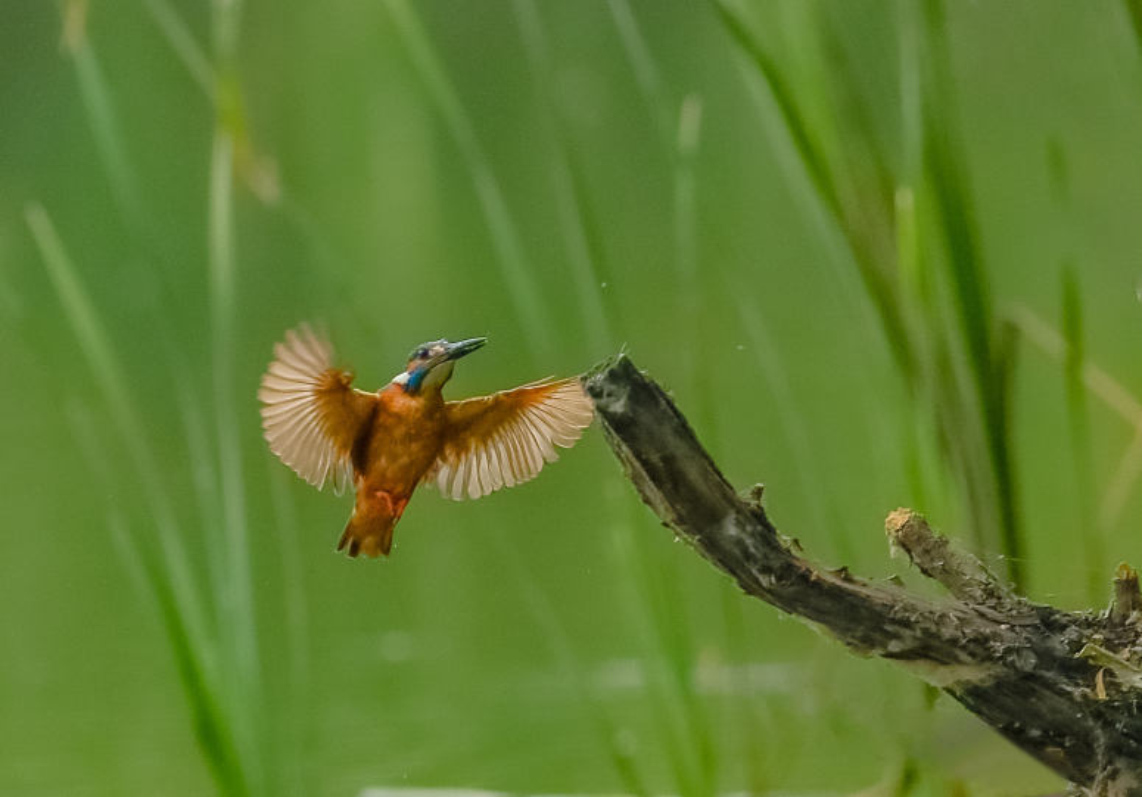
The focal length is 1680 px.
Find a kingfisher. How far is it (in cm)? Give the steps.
Location: (408, 430)
Edge pixels: (264, 425), (576, 439)
Size in pixels = sqrt((576 - 264)**2 + (439 - 425)**2) = 312 px
Physical size ~ 22.0 cm
Depth = focal length * physical size / size in pixels = 1680 * 22.0 / 312 = 118.5 cm
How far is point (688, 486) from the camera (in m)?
1.092
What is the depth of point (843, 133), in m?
1.701
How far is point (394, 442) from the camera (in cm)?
117.8
